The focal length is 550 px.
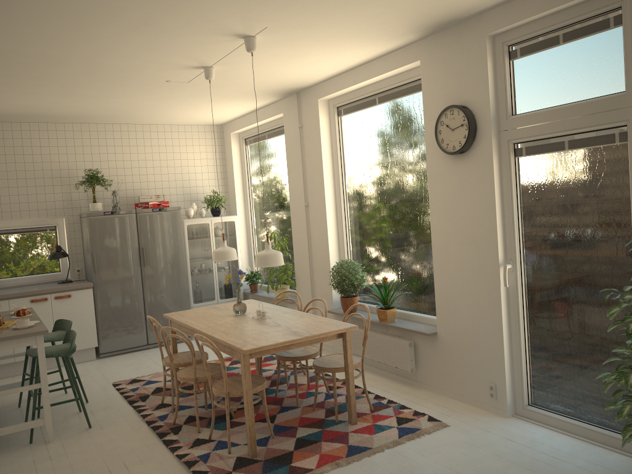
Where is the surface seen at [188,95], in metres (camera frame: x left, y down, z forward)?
(1.35, -1.45, 5.79)

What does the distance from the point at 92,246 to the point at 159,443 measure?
3233 millimetres

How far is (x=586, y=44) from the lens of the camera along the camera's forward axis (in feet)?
11.0

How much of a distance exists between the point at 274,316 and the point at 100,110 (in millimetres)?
3402

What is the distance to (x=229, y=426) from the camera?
3.73 meters

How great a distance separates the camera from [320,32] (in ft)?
13.1

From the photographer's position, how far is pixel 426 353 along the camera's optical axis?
4.66m

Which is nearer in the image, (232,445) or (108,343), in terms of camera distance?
(232,445)

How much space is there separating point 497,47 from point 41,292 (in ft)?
17.4

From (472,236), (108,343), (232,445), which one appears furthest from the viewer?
(108,343)

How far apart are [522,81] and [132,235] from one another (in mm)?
4851

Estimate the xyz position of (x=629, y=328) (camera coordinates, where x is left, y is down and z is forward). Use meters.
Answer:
(-1.51, 0.46, 2.63)

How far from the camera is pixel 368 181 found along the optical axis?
17.8 ft

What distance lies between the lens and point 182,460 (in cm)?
362

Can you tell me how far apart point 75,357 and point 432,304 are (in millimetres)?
4253

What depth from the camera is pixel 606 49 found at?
325cm

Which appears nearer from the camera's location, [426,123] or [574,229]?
[574,229]

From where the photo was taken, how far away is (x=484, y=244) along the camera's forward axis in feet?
13.2

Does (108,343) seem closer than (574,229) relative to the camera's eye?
No

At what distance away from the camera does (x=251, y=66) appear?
479cm

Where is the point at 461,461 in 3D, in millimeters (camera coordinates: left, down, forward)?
(-900, 1413, 3387)

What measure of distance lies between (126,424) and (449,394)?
263 cm

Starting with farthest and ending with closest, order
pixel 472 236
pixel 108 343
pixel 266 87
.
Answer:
pixel 108 343 → pixel 266 87 → pixel 472 236
